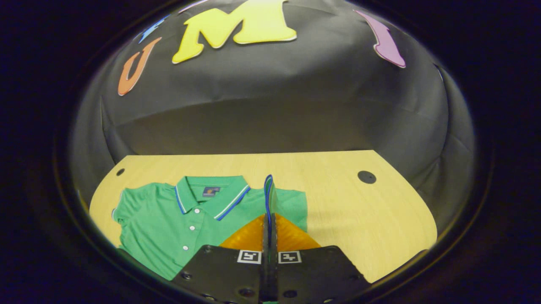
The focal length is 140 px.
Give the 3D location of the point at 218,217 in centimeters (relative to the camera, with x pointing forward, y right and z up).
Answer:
(19.3, -9.0, -11.7)

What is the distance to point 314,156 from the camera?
364 millimetres

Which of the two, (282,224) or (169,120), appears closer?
(282,224)

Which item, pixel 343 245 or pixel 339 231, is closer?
pixel 343 245

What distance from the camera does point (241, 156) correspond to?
1.239ft

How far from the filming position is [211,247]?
0.061 meters

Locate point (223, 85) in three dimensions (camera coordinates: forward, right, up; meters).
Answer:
(0.258, -0.110, 0.184)

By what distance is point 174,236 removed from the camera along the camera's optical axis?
0.464ft

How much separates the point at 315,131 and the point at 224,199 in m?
0.283

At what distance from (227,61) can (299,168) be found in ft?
1.131

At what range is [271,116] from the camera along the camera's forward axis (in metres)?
0.309

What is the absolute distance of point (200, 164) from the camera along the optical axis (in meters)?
0.341

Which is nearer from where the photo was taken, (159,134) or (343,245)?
(343,245)

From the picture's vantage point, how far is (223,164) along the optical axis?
1.132 feet

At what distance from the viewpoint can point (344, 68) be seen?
21.9 centimetres

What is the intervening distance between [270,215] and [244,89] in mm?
283

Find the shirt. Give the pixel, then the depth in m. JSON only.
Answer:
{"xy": [169, 220], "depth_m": 0.165}

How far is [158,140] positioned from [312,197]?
0.498 m
